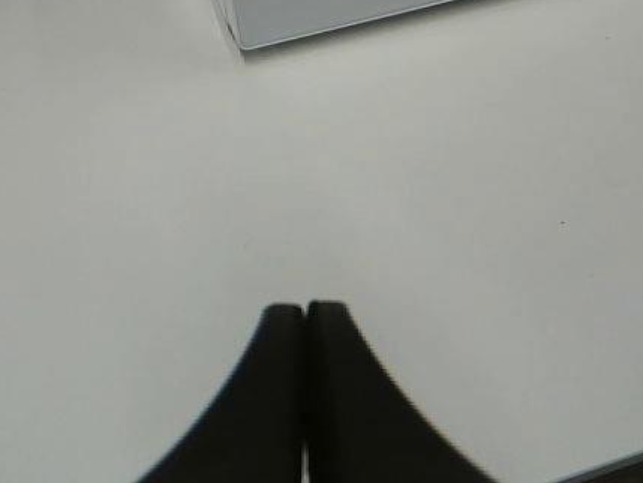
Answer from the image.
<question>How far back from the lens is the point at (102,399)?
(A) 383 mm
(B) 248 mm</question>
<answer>A</answer>
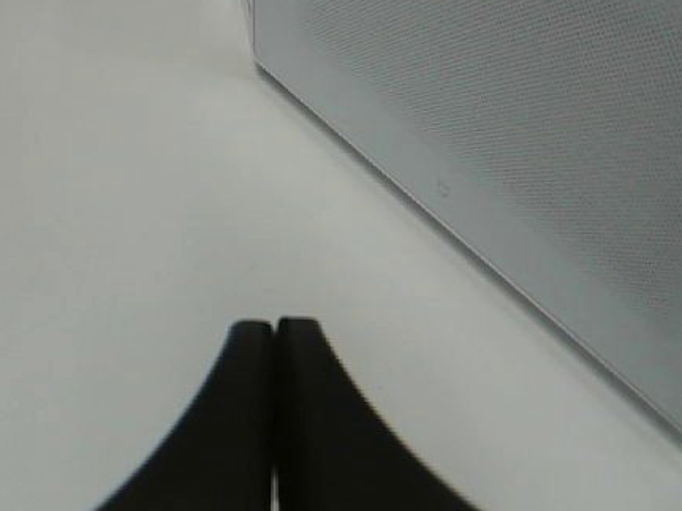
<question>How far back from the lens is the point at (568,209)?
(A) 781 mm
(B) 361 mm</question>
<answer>B</answer>
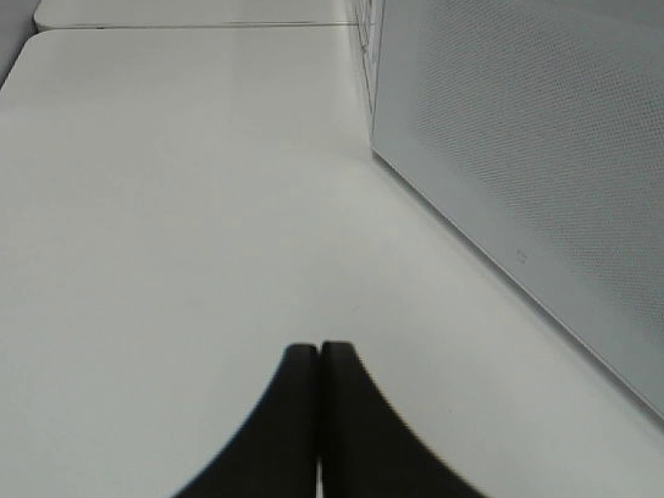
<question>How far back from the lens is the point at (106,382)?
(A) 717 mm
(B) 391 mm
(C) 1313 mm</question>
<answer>B</answer>
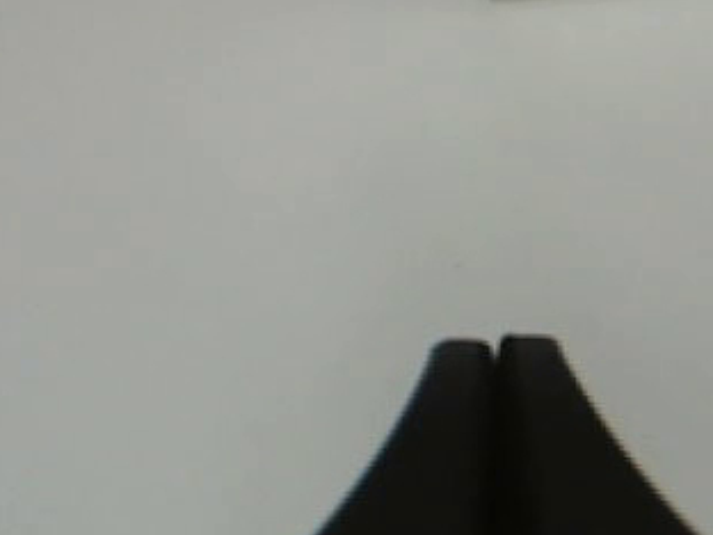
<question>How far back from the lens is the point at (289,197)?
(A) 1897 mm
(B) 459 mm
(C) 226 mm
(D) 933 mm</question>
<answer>B</answer>
